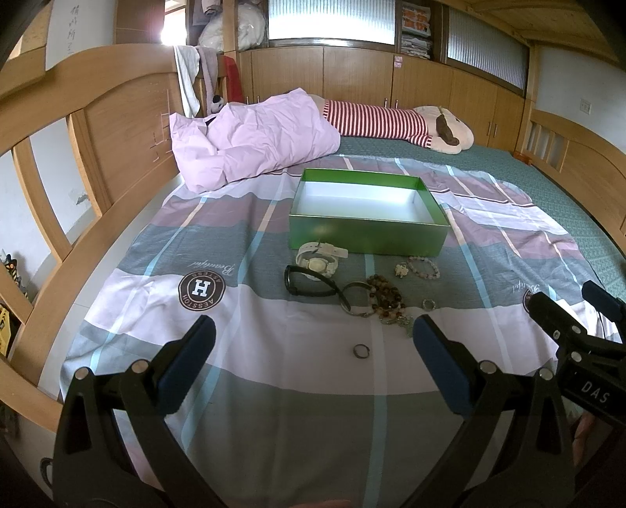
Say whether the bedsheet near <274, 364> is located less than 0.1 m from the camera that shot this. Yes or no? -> no
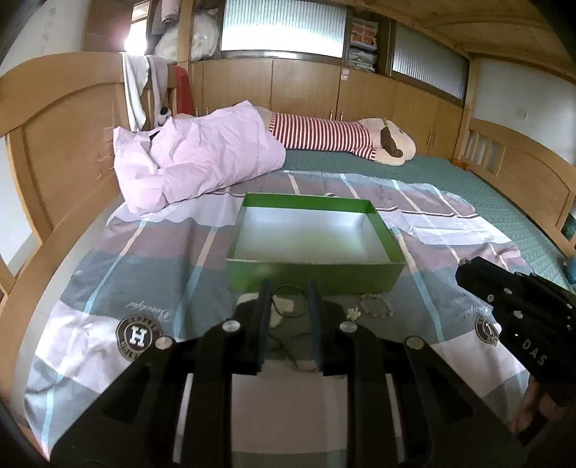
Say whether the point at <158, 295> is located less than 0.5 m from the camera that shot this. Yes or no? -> yes
